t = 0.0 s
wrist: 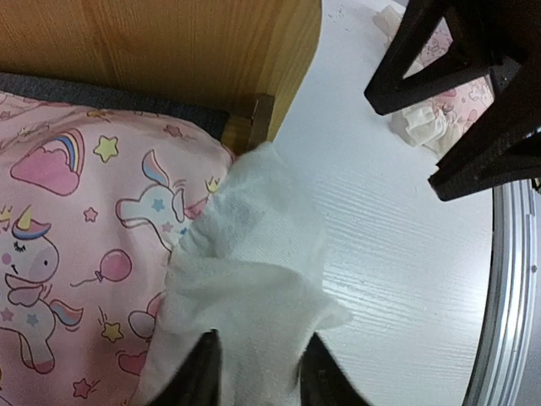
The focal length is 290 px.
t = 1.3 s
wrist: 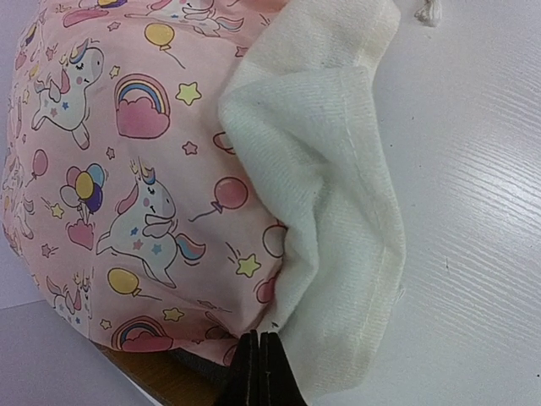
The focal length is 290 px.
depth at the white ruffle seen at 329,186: 11.1 centimetres
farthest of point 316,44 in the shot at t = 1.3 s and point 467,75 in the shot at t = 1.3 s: Point 467,75 in the shot at t = 1.3 s
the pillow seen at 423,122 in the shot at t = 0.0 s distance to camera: 28.7 centimetres
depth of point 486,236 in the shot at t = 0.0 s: 29.4 centimetres
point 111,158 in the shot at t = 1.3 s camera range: 12.3 centimetres
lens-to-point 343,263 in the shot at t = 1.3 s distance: 11.2 centimetres
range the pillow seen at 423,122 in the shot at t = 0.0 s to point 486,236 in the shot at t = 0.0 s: 17.3 centimetres
